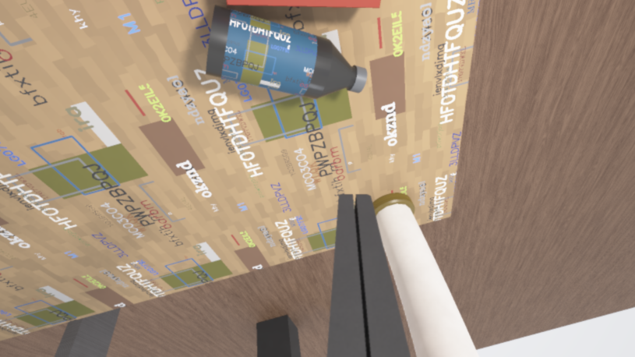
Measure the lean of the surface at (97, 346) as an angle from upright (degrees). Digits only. 0
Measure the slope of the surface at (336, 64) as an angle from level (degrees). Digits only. 50
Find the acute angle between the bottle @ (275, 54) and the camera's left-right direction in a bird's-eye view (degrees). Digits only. 19
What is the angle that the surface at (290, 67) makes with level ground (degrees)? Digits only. 12
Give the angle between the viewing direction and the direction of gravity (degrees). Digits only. 45
